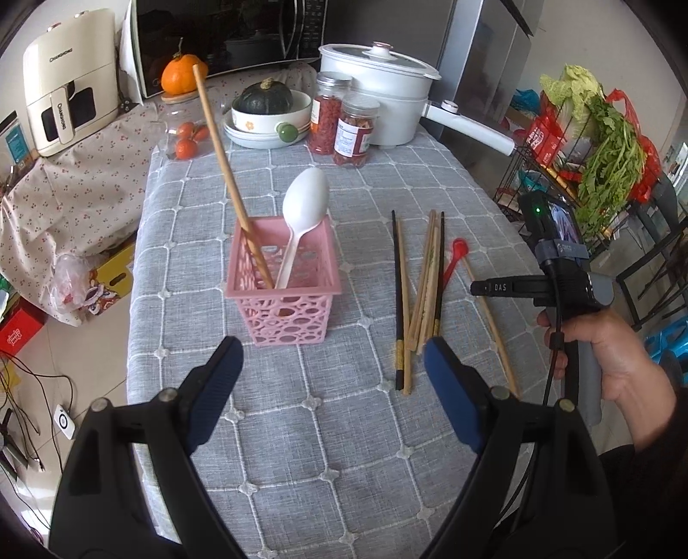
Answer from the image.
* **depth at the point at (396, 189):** 408mm.
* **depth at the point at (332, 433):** 202mm.
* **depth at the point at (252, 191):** 365mm.
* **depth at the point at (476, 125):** 413mm.
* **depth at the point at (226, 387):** 91mm.
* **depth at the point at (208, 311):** 256mm.
